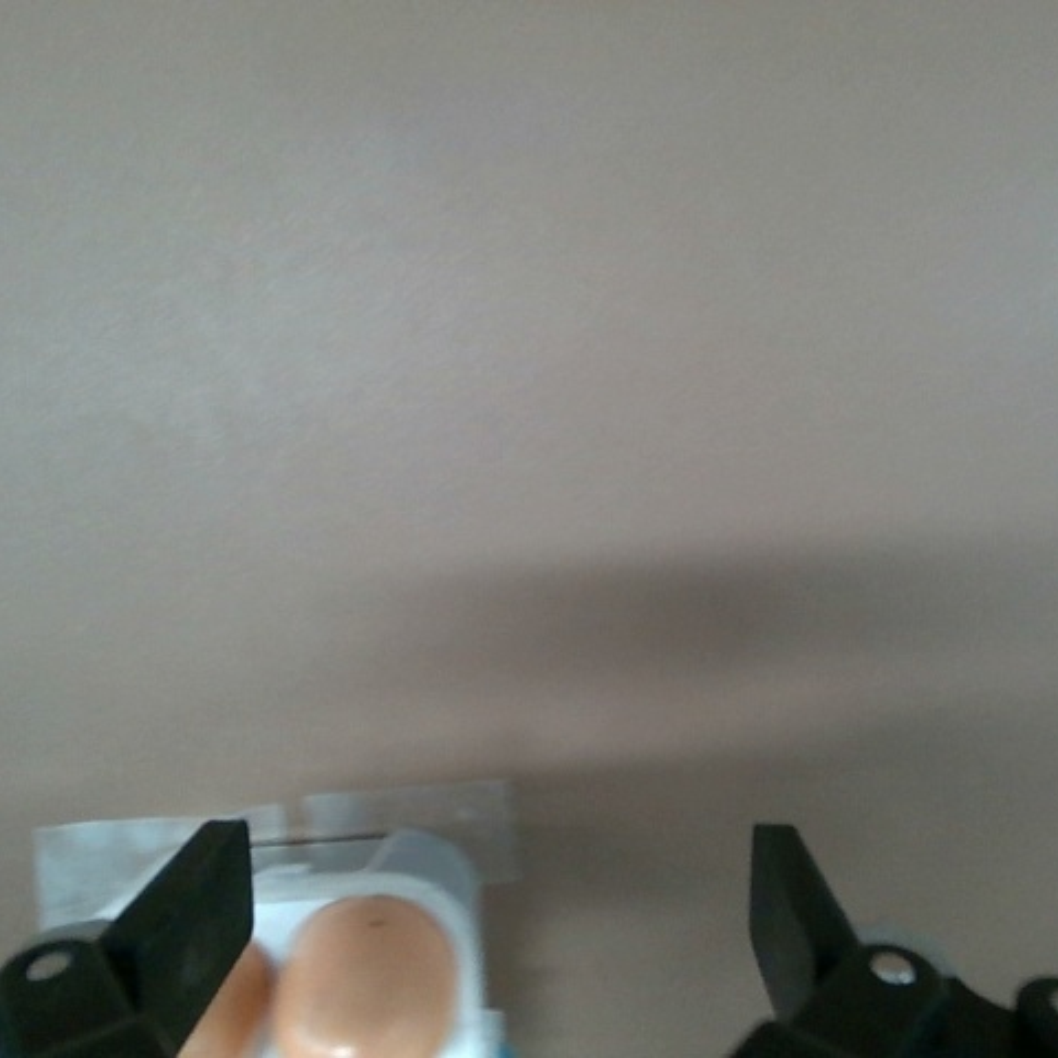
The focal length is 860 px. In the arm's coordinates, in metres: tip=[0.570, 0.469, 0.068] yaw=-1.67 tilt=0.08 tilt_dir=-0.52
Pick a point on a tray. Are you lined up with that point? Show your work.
Tray: at (446, 867)
Going straight down, the gripper lands at: (515, 733)
Gap right in the image ~ -0.019 m
Gap up in the image ~ -0.032 m
Image right, in the arm's axes = (cos(yaw), sin(yaw)) = (cos(-1.67), sin(-1.67)) = (-0.099, -0.995)
Image up, in the arm's axes = (-sin(yaw), cos(yaw)) = (0.995, -0.099)
Move = gap right * image right + gap up * image up = -0.019 * (-0.099, -0.995) + (-0.032) * (0.995, -0.099) = (-0.030, 0.022) m
New position = tip + move = (0.570, 0.469) + (-0.030, 0.022) = (0.540, 0.491) m
Distance to move = sqrt((-0.030)**2 + 0.022**2) = 0.037 m
Lined up (within 0.02 m)? 0.037 >= 0.02, so no
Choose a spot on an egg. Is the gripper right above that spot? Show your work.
Egg: at (366, 979)
Going straight down, the gripper lands at: (515, 733)
Gap right in the image ~ -0.033 m
Gap up in the image ~ -0.042 m
Image right, in the arm's axes = (cos(yaw), sin(yaw)) = (cos(-1.67), sin(-1.67)) = (-0.099, -0.995)
Image up, in the arm's axes = (-sin(yaw), cos(yaw)) = (0.995, -0.099)
Move = gap right * image right + gap up * image up = -0.033 * (-0.099, -0.995) + (-0.042) * (0.995, -0.099) = (-0.039, 0.037) m
New position = tip + move = (0.570, 0.469) + (-0.039, 0.037) = (0.531, 0.506) m
Distance to move = sqrt((-0.039)**2 + 0.037**2) = 0.054 m
Lined up (within 0.02 m)? 0.054 >= 0.02, so no
